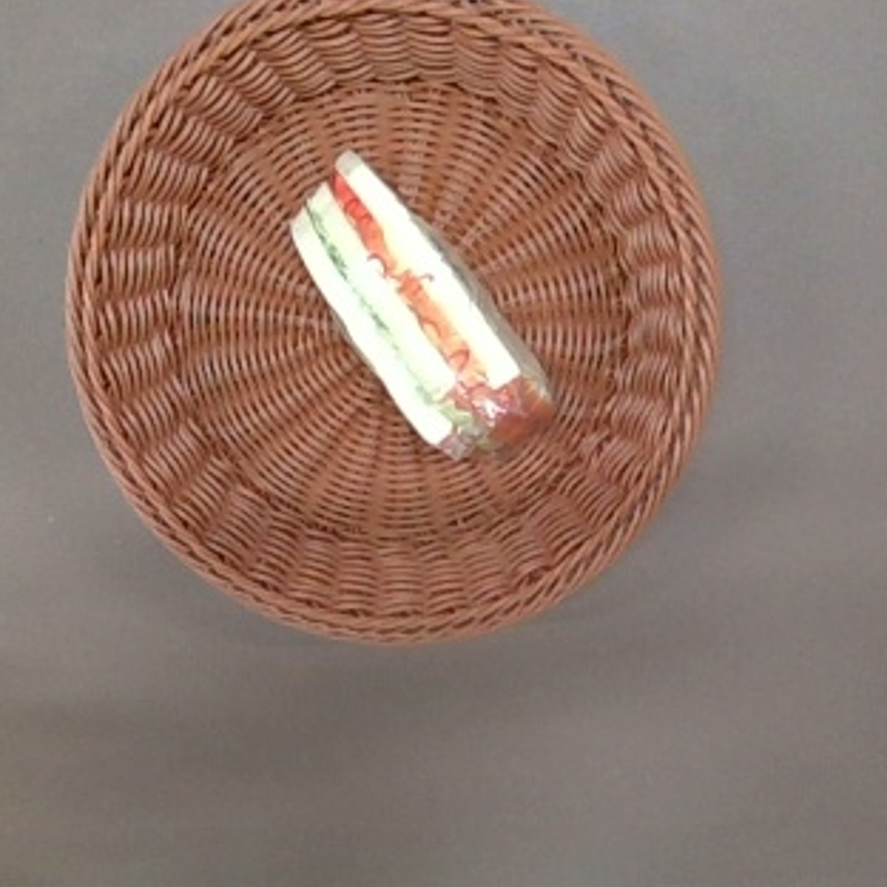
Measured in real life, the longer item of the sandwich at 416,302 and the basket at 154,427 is the basket.
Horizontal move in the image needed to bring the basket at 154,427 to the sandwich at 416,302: right.
